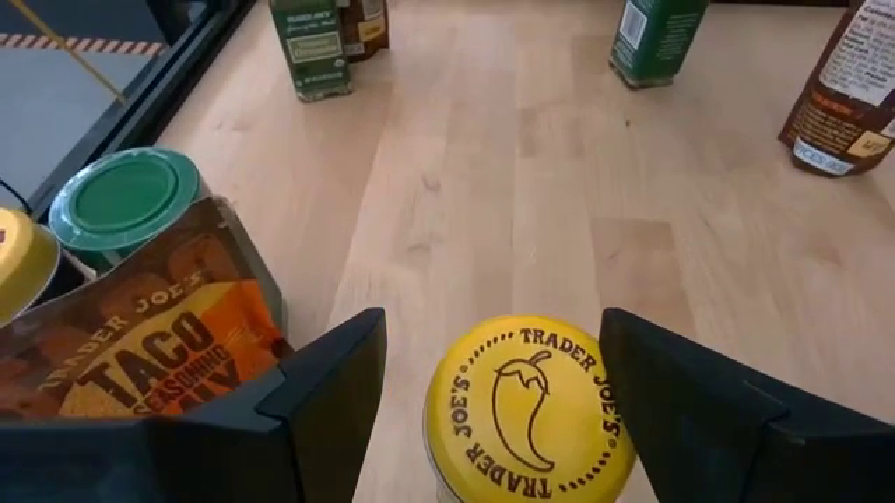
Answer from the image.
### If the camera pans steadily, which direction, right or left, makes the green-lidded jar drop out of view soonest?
right

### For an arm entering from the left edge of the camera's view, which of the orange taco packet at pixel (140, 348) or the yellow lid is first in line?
the orange taco packet

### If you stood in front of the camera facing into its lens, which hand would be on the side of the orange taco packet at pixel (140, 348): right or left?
right

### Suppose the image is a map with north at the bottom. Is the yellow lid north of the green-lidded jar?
yes

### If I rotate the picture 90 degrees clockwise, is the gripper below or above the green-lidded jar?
below

